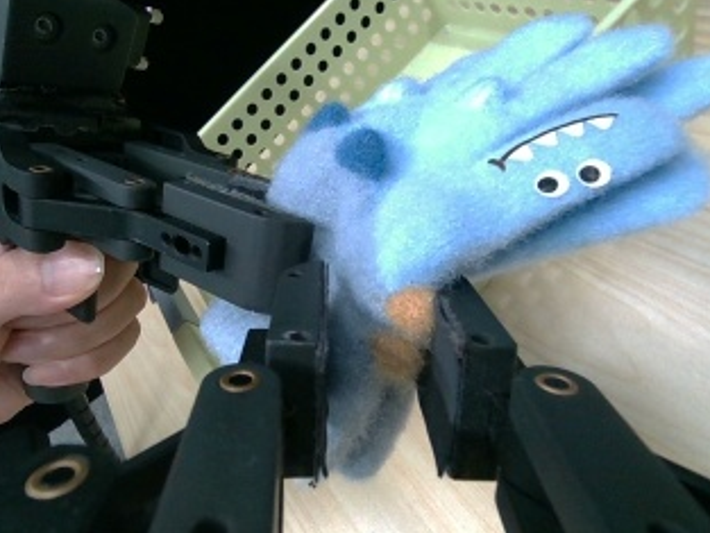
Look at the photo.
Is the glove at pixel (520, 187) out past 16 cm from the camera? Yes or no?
No
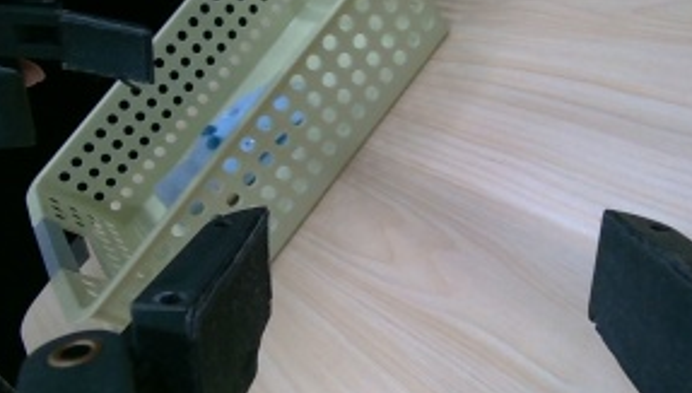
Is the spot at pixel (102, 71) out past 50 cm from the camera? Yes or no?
No
